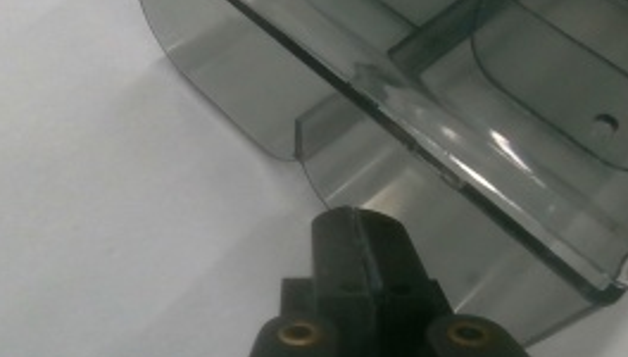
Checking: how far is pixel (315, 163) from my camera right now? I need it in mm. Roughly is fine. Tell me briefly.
The depth is 115mm.

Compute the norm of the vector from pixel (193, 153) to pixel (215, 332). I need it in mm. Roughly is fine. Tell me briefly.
It's about 47mm.

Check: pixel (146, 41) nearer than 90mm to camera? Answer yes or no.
No

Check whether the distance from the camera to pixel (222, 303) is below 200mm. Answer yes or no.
Yes

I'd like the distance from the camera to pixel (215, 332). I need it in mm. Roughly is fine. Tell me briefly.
Approximately 110mm.

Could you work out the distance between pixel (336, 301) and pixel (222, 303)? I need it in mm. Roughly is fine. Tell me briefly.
Looks like 49mm.

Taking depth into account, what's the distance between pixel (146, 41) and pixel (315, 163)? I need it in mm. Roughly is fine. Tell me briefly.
I get 73mm.

